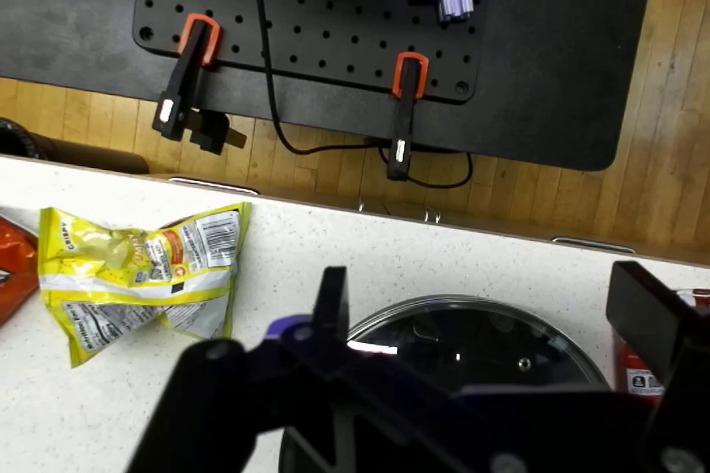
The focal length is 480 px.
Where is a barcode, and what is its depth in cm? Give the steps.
Pixel: (219, 225)
Edge pixels: (216, 214), (225, 266)
Apparent span = √((225 - 216)² + (266 - 214)²) = 53 px
Actual span ≈ 4.2 cm
Distance = focal length · actual span / apparent span = 480 · 4.2 / 53 = 38.0 cm
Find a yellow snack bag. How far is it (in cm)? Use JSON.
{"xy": [125, 276], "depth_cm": 35.8}
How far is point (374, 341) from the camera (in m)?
0.374
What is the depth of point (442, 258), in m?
0.432
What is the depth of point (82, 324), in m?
0.360
